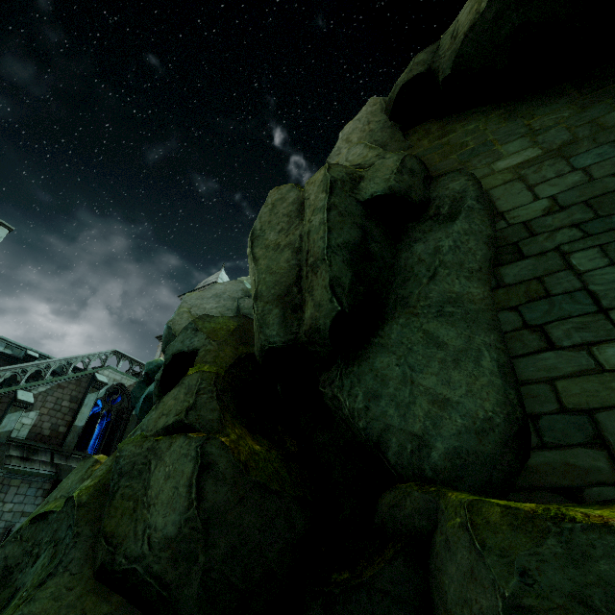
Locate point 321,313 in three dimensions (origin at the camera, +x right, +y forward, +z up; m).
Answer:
(0.25, 5.52, -0.11)

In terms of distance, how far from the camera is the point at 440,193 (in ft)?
23.8

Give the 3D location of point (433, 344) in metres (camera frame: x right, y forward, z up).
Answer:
(2.11, 5.14, -0.62)

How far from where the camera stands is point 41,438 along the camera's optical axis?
54.1 ft

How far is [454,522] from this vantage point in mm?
3053

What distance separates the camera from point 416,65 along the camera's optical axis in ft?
29.9

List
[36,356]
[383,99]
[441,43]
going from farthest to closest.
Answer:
[36,356]
[383,99]
[441,43]

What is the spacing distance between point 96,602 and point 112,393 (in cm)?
2155

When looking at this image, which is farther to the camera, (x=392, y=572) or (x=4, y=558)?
(x=4, y=558)

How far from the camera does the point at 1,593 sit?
16.6 feet

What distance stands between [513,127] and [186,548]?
10.7 m

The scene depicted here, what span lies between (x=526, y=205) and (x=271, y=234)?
221 inches

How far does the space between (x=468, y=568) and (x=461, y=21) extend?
11.5 meters

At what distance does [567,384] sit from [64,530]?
8162mm

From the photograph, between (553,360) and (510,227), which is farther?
(510,227)

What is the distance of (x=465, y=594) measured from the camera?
101 inches

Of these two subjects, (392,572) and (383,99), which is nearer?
(392,572)

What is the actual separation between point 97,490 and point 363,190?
7927mm

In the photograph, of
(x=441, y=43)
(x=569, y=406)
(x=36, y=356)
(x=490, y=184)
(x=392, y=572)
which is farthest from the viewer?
(x=36, y=356)

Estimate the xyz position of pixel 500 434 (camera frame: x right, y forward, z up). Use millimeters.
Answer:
(2609, 4164, -1724)

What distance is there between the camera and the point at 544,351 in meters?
4.57

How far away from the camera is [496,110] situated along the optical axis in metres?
8.09

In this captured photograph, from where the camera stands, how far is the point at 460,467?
4.09 m
